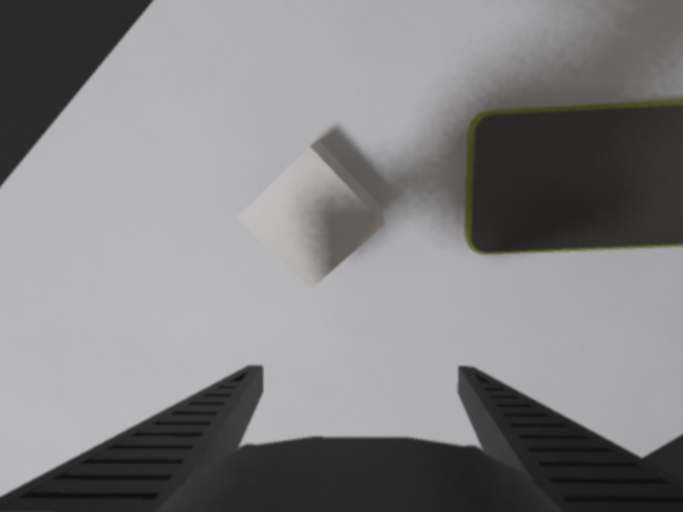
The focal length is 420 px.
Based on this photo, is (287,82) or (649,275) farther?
(649,275)

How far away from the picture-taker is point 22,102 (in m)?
0.21

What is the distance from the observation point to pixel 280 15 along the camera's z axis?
0.19 m

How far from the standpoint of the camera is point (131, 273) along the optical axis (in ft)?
0.79

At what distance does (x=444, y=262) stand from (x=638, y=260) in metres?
0.10

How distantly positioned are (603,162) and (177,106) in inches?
8.21

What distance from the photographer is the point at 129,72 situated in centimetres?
20.4

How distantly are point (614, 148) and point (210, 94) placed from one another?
19.6cm

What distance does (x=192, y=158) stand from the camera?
0.22 meters

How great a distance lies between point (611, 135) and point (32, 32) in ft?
0.91

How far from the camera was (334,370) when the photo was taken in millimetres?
258

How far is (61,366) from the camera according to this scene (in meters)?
0.27

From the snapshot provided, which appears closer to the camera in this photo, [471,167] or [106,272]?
[471,167]

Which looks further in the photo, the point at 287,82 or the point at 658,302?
the point at 658,302

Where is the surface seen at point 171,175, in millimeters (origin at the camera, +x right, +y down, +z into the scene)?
(-87, -41, 221)

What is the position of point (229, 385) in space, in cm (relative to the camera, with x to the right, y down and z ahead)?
(-3.3, 3.9, 13.0)

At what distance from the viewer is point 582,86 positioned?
0.637 ft
